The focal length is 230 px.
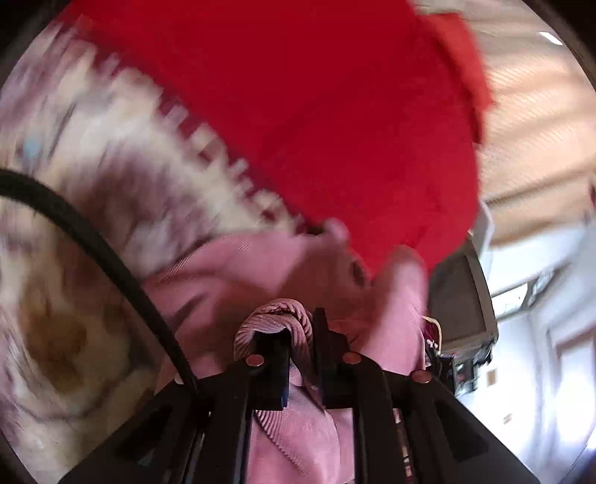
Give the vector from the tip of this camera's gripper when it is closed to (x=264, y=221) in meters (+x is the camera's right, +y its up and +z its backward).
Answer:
(-0.035, 0.072, -0.115)

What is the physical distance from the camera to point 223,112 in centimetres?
22.7

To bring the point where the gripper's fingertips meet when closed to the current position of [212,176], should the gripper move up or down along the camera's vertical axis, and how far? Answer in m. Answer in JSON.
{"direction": "up", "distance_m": 0.108}

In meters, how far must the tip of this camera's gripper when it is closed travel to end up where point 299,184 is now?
0.238

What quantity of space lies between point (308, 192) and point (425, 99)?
0.318 meters

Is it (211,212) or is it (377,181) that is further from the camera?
(377,181)

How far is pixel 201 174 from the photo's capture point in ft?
0.590

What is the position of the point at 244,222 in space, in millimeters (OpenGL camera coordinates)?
(-51, 33, -217)

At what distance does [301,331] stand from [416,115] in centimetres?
45.0

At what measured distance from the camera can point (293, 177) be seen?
1.031 ft

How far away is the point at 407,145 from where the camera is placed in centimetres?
36.4

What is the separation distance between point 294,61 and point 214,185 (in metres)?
0.214

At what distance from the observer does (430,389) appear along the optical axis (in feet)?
0.179

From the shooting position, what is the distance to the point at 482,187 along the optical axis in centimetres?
75.0

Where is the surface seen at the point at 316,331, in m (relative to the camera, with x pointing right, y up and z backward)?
(0.008, -0.033, -0.096)

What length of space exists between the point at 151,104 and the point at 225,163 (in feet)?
0.330

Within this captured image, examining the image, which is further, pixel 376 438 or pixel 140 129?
pixel 140 129

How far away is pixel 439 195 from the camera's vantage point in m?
0.463

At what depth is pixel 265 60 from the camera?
0.211 meters

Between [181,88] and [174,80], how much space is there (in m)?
0.014

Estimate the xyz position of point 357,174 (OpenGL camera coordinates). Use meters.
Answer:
(0.102, 0.138, -0.358)

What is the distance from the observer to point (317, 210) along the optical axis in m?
0.359

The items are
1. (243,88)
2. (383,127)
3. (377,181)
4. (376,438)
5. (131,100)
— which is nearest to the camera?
(376,438)

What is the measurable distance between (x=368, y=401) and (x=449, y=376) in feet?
1.307

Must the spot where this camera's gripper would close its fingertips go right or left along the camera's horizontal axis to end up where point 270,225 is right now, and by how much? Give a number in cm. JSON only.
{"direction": "left", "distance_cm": 2.9}

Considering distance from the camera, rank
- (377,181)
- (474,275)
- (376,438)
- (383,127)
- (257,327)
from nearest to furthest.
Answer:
(376,438)
(257,327)
(383,127)
(377,181)
(474,275)

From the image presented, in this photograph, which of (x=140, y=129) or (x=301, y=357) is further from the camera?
(x=140, y=129)
